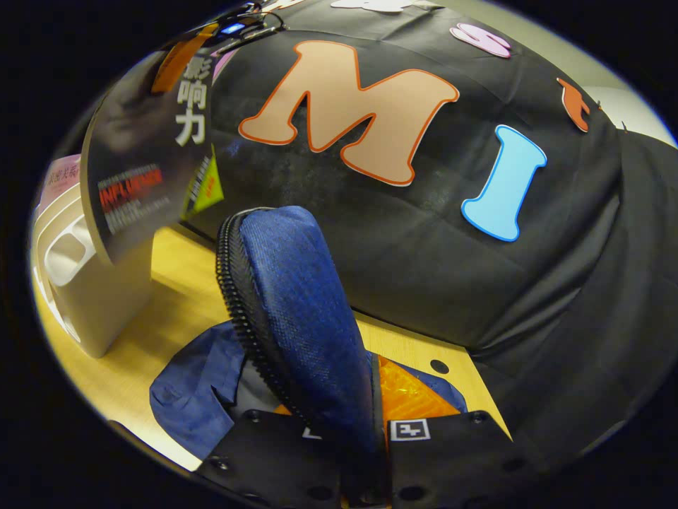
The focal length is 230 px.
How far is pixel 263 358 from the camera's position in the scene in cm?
5.5

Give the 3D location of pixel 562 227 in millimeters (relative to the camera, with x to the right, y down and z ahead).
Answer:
(566, -89, 364)

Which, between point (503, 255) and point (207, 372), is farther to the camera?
point (503, 255)

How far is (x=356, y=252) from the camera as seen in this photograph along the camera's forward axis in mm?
454

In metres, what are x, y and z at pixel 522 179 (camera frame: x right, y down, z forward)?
(0.396, -0.196, 0.354)

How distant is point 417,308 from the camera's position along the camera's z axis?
48.3cm

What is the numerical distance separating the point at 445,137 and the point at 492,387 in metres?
0.922

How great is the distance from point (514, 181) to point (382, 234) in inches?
13.01

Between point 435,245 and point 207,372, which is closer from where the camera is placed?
point 207,372

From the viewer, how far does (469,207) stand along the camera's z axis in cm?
39.2

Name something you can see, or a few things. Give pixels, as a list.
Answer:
- schoolbag (299, 318)
- white bookshelf (94, 283)
- pink book (58, 177)

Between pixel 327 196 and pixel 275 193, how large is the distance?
10.6 centimetres

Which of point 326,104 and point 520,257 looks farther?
point 520,257

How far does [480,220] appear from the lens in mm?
396

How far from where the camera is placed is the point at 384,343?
44.4 cm

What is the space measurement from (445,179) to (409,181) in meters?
0.073

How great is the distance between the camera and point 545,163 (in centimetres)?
32.9

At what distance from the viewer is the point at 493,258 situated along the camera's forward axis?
418mm
